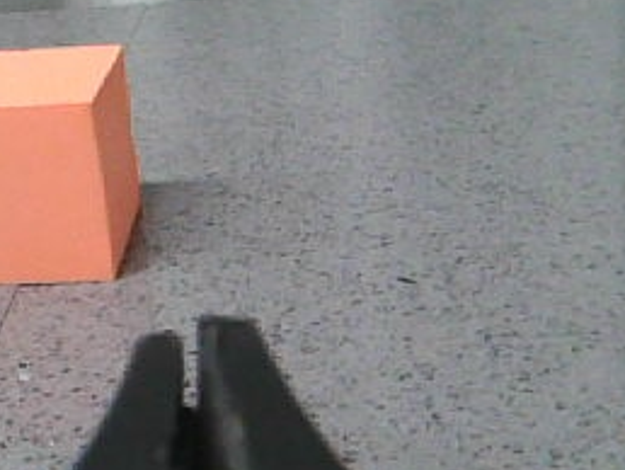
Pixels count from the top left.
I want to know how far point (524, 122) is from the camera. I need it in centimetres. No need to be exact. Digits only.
48
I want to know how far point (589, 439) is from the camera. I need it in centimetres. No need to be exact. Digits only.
30
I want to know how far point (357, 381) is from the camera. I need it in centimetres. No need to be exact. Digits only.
33
